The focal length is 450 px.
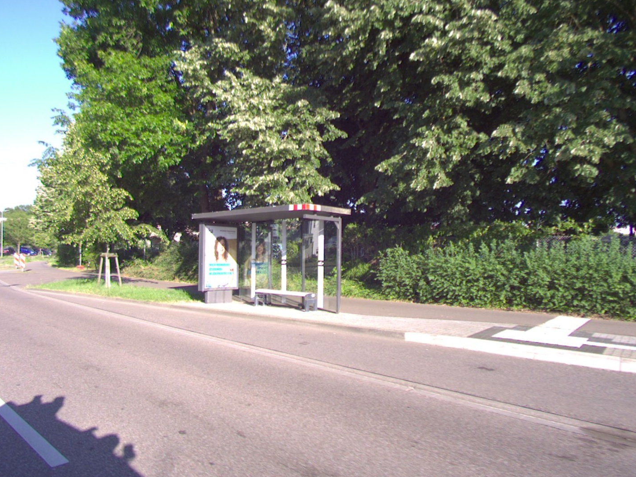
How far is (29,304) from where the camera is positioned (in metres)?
13.4

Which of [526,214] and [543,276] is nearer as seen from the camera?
[543,276]

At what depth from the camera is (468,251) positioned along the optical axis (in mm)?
12386

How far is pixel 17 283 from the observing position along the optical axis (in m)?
23.1

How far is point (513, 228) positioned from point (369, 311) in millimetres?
4725

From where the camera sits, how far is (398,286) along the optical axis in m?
13.1

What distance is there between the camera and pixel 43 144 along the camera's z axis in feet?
45.9

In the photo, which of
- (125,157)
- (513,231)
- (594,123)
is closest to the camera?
(594,123)

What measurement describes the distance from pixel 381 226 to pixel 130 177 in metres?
11.2

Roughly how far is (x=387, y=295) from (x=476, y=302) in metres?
2.50

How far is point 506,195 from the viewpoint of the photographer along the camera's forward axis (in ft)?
46.4

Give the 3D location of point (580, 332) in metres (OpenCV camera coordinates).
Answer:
(4.49, 1.57, 7.97)

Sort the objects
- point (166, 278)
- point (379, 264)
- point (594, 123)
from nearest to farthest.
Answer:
point (594, 123) → point (379, 264) → point (166, 278)

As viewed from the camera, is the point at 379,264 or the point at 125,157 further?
the point at 125,157

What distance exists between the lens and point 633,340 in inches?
288

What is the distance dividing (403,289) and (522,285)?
320 centimetres

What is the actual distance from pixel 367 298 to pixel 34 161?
38.3ft

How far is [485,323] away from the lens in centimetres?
893

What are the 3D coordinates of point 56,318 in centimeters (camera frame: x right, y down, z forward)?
(-630, 186, 1038)

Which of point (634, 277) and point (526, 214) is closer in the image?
point (634, 277)

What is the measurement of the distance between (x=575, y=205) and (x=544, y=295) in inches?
260

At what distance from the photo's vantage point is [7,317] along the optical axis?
1020cm

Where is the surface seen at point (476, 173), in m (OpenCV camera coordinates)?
(4.76, -1.91, 13.81)
